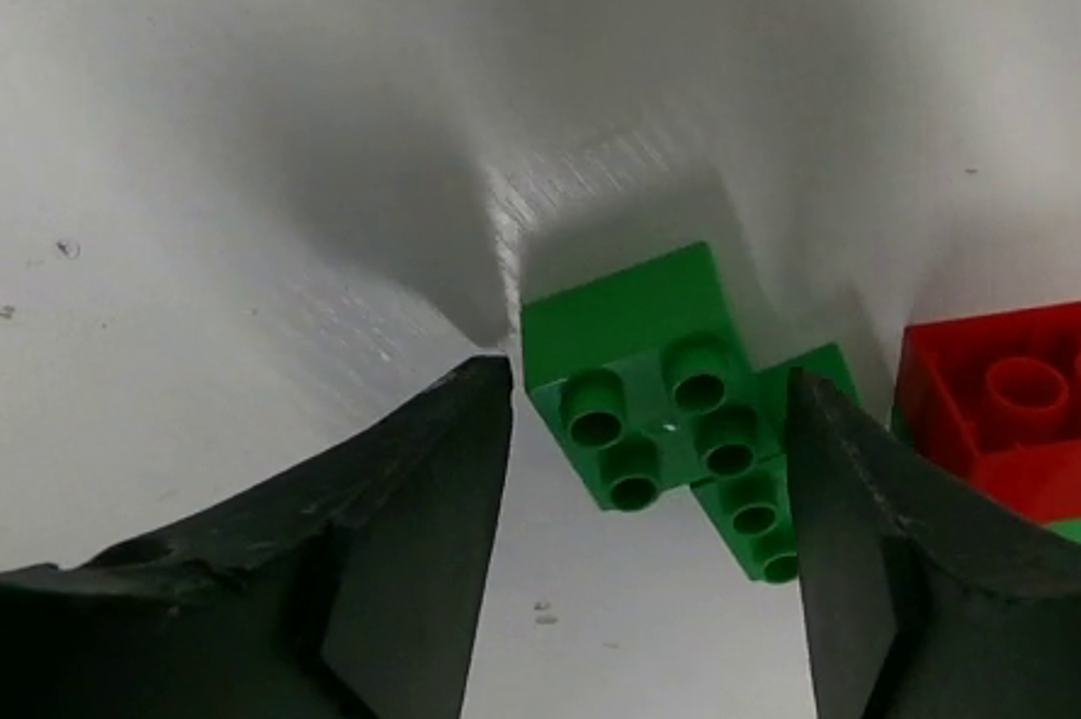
Input: How wide do my fingers need to spread to hold the small green brick at [640, 380]?
A. 5.0 cm
B. 3.1 cm
Output: B.
Input: Let me check the distance from the small green brick at [640, 380] to the red lego at [1077, 409].
A. 7.6 cm
B. 11.8 cm
Output: A.
Input: Compare the depth of the red lego at [1077, 409] and the small green brick at [640, 380]; which is closer to the camera?
A. the small green brick
B. the red lego
Output: A.
